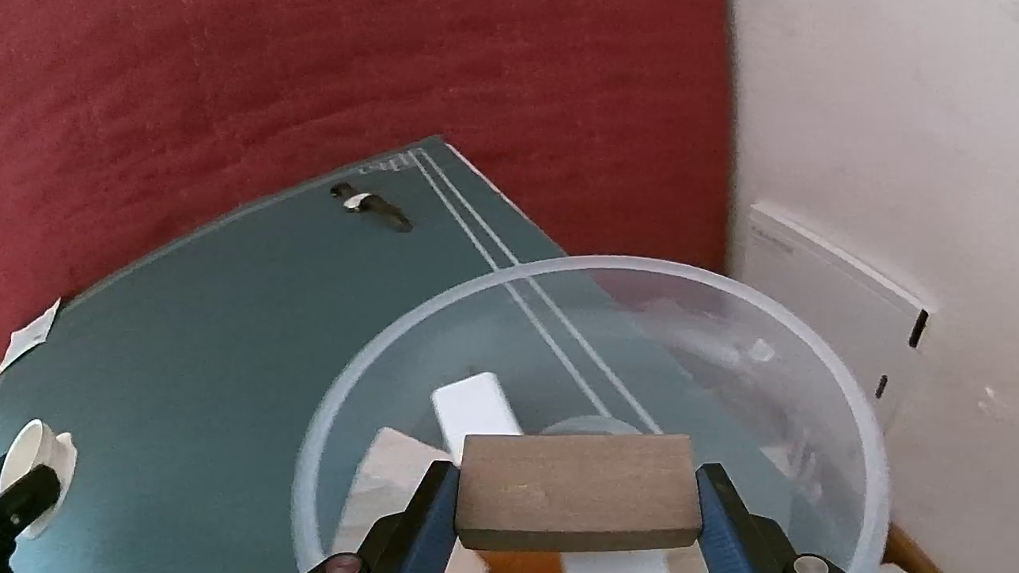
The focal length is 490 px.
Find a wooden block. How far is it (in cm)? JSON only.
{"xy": [570, 494], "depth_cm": 11.4}
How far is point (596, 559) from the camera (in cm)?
13.1
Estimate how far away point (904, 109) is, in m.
0.478
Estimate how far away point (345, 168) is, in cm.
55.2
